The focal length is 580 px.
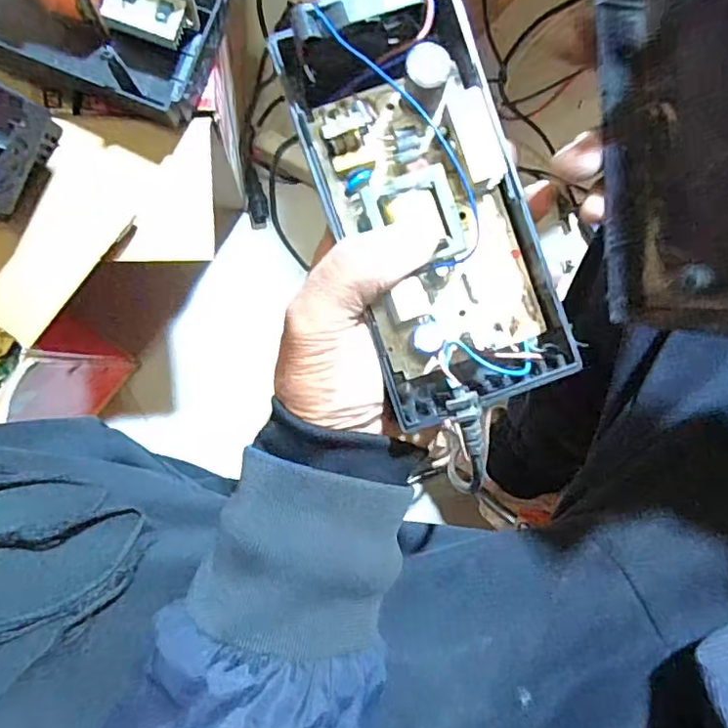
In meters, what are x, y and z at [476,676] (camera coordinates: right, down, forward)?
(0.058, 0.160, 0.297)

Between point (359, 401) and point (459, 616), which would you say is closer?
point (359, 401)

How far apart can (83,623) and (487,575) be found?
0.648 ft

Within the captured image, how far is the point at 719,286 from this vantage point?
0.23 meters

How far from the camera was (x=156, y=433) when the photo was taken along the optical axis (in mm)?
764

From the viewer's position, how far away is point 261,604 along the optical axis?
0.23 m

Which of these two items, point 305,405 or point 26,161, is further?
point 26,161

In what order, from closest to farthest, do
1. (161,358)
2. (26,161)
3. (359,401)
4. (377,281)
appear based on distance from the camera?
(377,281) → (359,401) → (26,161) → (161,358)

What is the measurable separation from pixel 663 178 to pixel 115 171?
1.316 feet

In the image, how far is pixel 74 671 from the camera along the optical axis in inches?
9.57

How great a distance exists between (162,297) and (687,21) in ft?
2.13

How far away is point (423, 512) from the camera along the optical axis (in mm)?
765

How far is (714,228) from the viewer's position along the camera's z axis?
0.22m

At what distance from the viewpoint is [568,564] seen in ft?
1.05

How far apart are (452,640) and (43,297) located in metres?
0.40

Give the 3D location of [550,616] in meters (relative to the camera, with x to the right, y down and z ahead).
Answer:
(0.100, 0.135, 0.308)

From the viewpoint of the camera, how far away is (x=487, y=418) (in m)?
0.63

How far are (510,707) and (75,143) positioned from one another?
48.4 cm

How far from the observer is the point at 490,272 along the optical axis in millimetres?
252

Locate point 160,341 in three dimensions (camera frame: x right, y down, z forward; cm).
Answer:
(-26.1, -2.9, 75.5)

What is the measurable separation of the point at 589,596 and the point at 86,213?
44.6 cm

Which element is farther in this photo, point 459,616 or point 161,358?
point 161,358

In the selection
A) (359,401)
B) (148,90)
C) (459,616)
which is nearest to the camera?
(359,401)
